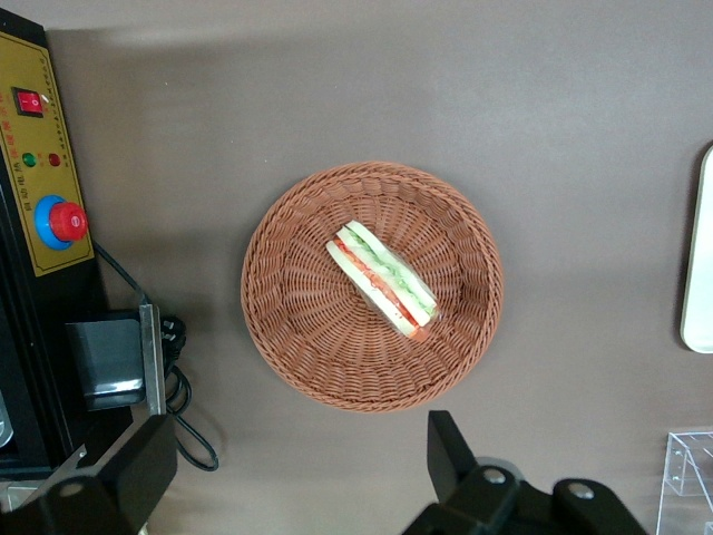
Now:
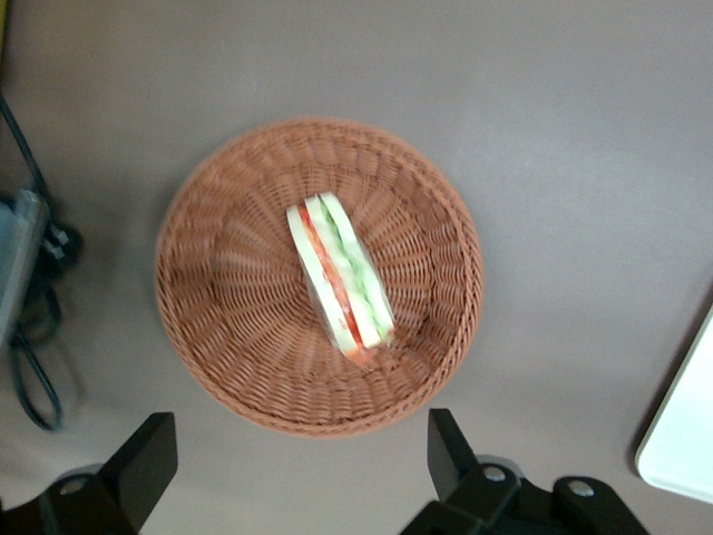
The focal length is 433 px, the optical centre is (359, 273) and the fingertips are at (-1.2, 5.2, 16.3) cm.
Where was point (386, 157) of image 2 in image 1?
[384, 179]
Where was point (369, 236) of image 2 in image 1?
[394, 241]
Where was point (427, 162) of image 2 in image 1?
[416, 171]
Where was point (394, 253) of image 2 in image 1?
[418, 245]
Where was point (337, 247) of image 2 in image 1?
[373, 260]
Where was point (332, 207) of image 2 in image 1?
[358, 230]
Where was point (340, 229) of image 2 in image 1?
[370, 244]
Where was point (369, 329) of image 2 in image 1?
[419, 312]
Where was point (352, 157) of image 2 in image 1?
[359, 187]
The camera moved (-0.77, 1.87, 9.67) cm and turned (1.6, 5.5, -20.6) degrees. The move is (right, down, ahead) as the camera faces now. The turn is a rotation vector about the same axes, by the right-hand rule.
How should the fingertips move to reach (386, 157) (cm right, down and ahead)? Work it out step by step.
Same point in image 1: (384, 179)
Lens distortion: small
Corrected for the turn = (384, 179) rotated by (-1.6, -5.5, 20.6) degrees = (372, 199)
Shift in y = 199 - 157 = 42 px
Pixels from centre = 199 - 273 = -74 px
Depth = (focal length * move down - pixels from centre * move ahead) / shift = (433 * 1.87 - (-74) * 9.67) / 42 = (809.71 - (-715.58)) / 42 = 1525.29 / 42 = 36.3 cm
Right of the camera = (x - centre x) * depth / focal length = (386 - 359) * 36.3 / 433 = 2.3 cm
Down from the camera = (y - centre y) * depth / focal length = (157 - 273) * 36.3 / 433 = -9.7 cm
Offset = (right, down, depth) - fingertips = (2.3, -9.7, 36.3) - (-1.2, 5.2, 16.3) = (3.5, -14.9, 20.0) cm
Would the fingertips close on that exact spot? no
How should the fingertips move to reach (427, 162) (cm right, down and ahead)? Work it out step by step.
Same point in image 1: (416, 171)
Lens distortion: small
Corrected for the turn = (416, 171) rotated by (-1.6, -5.5, 20.6) degrees = (404, 203)
Shift in y = 203 - 162 = 41 px
Pixels from centre = 203 - 273 = -70 px
Depth = (focal length * move down - pixels from centre * move ahead) / shift = (433 * 1.87 - (-70) * 9.67) / 41 = (809.71 - (-676.9)) / 41 = 1486.61 / 41 = 36.3 cm
Right of the camera = (x - centre x) * depth / focal length = (427 - 359) * 36.3 / 433 = 5.7 cm
Down from the camera = (y - centre y) * depth / focal length = (162 - 273) * 36.3 / 433 = -9.3 cm
Offset = (right, down, depth) - fingertips = (5.7, -9.3, 36.3) - (-1.2, 5.2, 16.3) = (6.9, -14.5, 20.0) cm
Would the fingertips close on that exact spot? no
